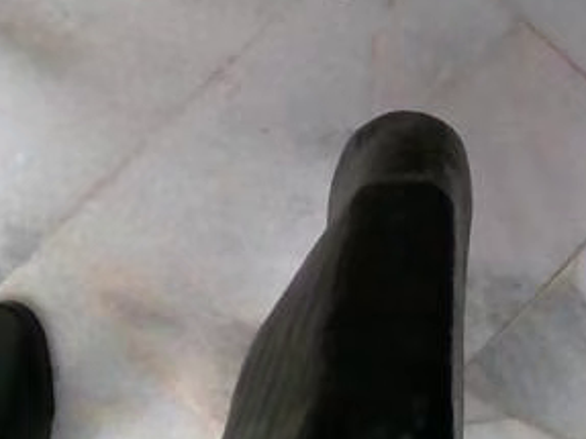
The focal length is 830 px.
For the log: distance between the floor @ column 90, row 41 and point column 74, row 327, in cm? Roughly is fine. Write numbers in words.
twenty-three centimetres
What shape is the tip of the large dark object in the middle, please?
Rounded
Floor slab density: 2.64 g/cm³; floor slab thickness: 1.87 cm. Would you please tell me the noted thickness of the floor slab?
1.87 cm
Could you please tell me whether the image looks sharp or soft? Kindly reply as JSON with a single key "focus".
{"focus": "soft"}
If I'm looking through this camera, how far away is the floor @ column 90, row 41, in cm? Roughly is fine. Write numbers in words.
seventy centimetres
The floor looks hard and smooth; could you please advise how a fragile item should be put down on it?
Lower it slowly and gently.
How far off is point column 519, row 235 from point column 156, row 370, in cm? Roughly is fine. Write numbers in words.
thirty-one centimetres
